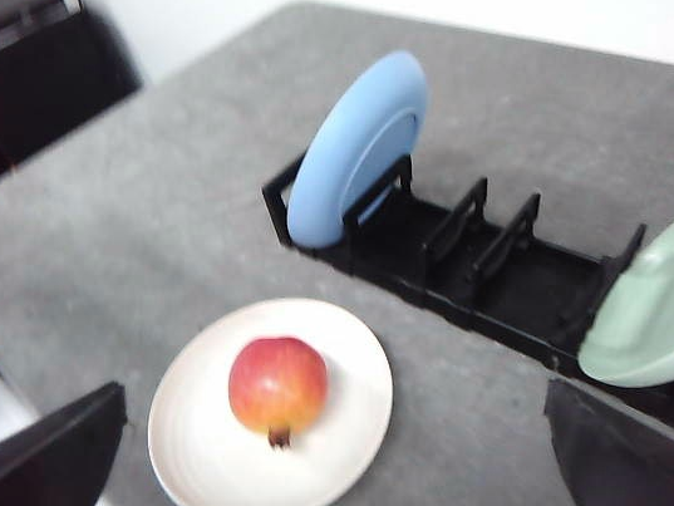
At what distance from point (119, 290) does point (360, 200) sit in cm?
28.7

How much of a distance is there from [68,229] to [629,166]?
25.91 inches

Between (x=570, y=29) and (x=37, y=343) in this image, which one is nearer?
(x=37, y=343)

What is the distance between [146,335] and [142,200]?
232 millimetres

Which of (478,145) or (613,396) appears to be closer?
(613,396)

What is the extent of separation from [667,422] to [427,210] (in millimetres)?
292

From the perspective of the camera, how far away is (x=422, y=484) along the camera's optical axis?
1.347ft

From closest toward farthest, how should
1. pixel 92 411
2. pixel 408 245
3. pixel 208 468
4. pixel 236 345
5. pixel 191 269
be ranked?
pixel 92 411 → pixel 208 468 → pixel 236 345 → pixel 408 245 → pixel 191 269

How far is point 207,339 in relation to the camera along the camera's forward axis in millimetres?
518

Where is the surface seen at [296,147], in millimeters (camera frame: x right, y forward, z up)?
(-53, 754, 140)

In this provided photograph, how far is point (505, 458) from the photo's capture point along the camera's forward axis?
412 mm

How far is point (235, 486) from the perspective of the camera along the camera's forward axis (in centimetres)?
42.7

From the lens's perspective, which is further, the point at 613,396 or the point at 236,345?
the point at 236,345

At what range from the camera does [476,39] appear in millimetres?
860

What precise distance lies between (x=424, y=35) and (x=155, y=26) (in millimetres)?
921

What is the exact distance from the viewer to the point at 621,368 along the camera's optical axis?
0.377 meters

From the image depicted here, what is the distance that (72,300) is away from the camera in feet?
2.030

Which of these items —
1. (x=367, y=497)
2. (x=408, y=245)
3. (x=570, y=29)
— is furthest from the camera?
(x=570, y=29)

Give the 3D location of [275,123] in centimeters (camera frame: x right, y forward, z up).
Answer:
(-8.7, 80.6, 18.3)

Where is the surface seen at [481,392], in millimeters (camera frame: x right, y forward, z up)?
(116, 454, -112)

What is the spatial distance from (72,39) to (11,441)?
1.791 m

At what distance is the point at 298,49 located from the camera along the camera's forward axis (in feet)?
3.139

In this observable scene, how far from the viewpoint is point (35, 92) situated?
1.602m
